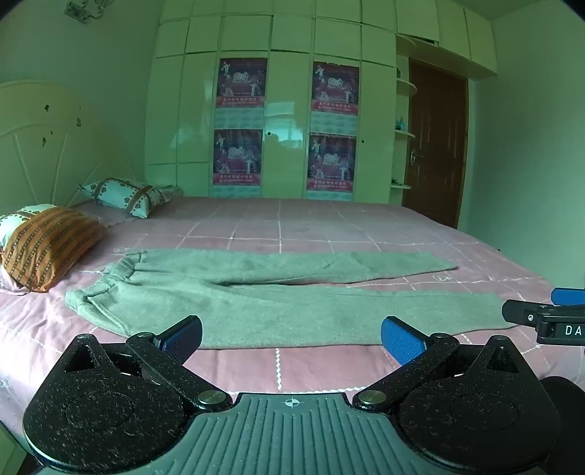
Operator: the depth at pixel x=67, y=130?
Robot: Somewhere near 954 mm.
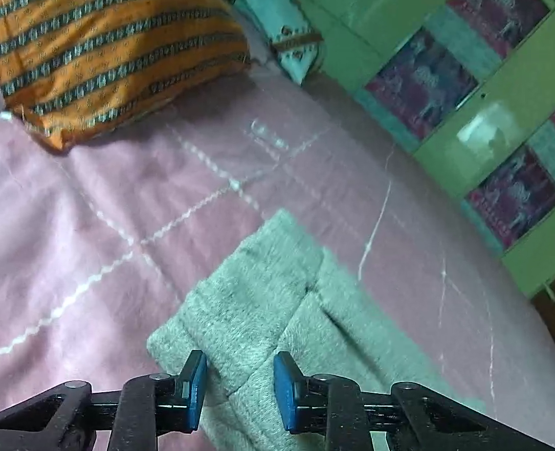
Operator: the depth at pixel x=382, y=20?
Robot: Somewhere near 1646 mm.
